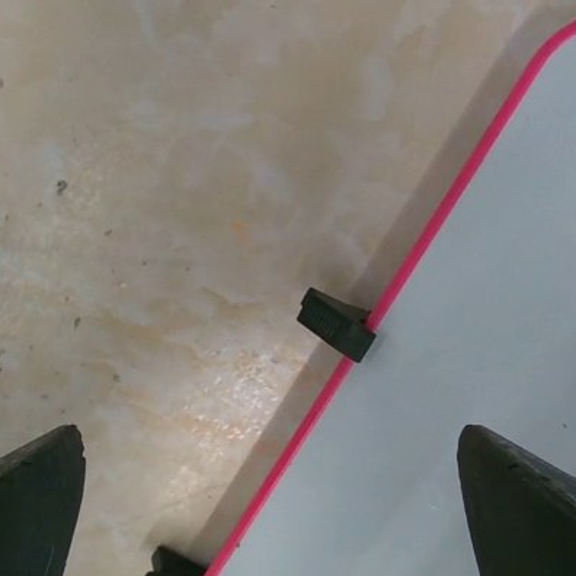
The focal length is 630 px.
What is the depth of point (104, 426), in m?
0.28
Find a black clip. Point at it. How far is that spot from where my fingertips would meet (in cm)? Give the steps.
Where the fingertips would meet: at (272, 440), depth ≈ 14.9 cm
Black clip: at (332, 319), depth ≈ 24.3 cm
Forward = object depth − fingertip depth = 24.3 − 14.9 = 9.4 cm
Right of the fingertips ≈ 2.1 cm
Down from the fingertips ≈ -3.4 cm
Total distance = √(forward² + right² + down²) = √(9.4² + 2.1² + (-3.4)²) = 10.2 cm
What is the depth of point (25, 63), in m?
0.24
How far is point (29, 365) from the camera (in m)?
0.27
